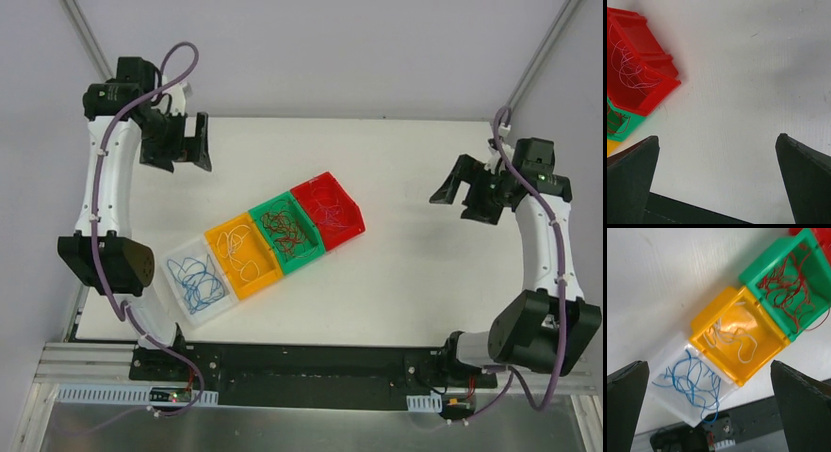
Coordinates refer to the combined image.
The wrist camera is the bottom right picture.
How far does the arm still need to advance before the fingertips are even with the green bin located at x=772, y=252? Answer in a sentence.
The gripper's remaining advance to be level with the green bin located at x=772, y=252 is 241 mm.

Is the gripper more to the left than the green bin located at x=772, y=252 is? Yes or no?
Yes

